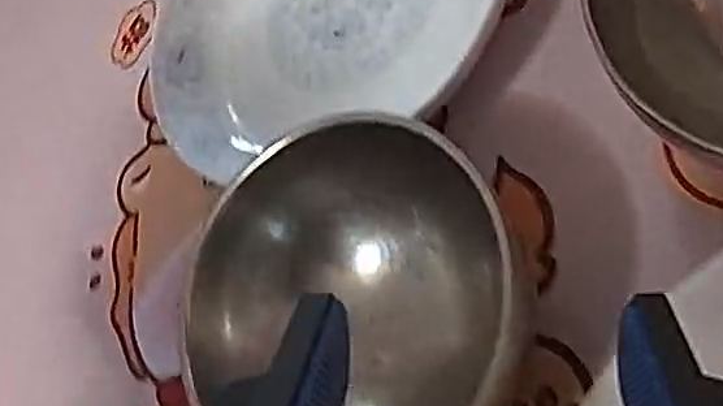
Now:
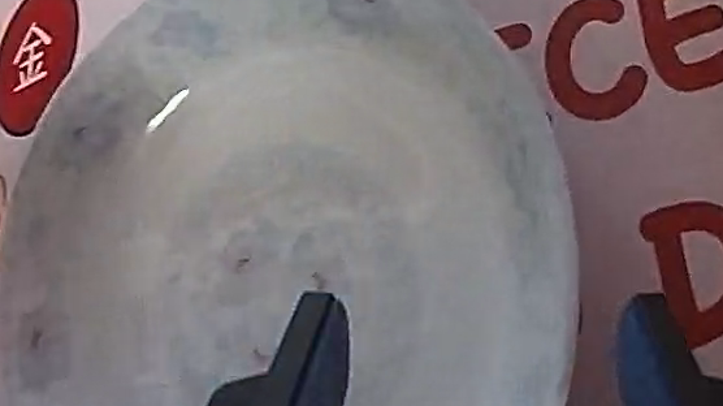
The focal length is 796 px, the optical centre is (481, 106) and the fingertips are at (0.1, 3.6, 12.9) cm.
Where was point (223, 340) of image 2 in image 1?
[313, 32]
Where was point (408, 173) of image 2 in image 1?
out of view
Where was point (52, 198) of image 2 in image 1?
out of view
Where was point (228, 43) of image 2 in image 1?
out of view
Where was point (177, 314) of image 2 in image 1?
[285, 26]
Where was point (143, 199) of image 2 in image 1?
out of view
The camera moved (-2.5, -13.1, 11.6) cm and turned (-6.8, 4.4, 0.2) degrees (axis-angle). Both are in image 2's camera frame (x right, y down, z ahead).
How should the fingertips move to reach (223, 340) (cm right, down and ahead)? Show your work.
In image 1: (313, 32)
Lens distortion: large, but it mostly cancels out here
With the camera's turn undone = (313, 32) rotated by (6.8, -4.4, -0.2) degrees = (244, -67)
Shift in y = -67 − 340 = -407 px
Pixels from centre = -67 − 106 = -173 px
Depth = (focal length × move down − pixels from centre × move ahead) / shift = (796 × (-13.1) − (-173) × 11.6) / (-407) = (-10427.6 − (-2006.8)) / (-407) = -8420.8 / (-407) = 20.7 cm
Right of the camera ≈ -7.2 cm
Down from the camera ≈ 6.5 cm
Offset = (right, down, depth) − fingertips = (-7.2, 6.5, 20.7) − (0.1, 3.6, 12.9) = (-7.3, 2.9, 7.8) cm
Between the fingers? no
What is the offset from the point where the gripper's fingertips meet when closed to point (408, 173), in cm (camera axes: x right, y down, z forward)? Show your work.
In image 1: out of view, so can't triangulate
Depth ≈ 19.3 cm
Right of the camera = (x − centre x) × depth / focal length = (408 − 481) × 19.3 / 796 = -1.8 cm
Down from the camera = (y − centre y) × depth / focal length = (173 − 106) × 19.3 / 796 = 1.6 cm
Offset = (right, down, depth) − fingertips = (-1.8, 1.6, 19.3) − (0.1, 3.6, 12.9) = (-1.9, -2.0, 6.4) cm
Between the fingers? no
